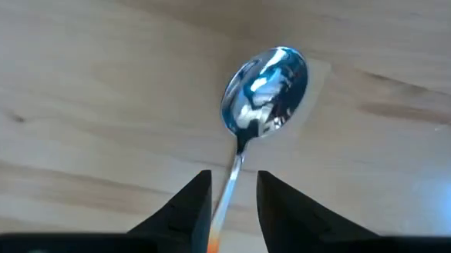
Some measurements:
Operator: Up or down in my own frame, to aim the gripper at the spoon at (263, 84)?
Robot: Up
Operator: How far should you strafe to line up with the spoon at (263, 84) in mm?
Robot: Right by 12 mm
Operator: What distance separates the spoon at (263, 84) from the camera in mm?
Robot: 109 mm
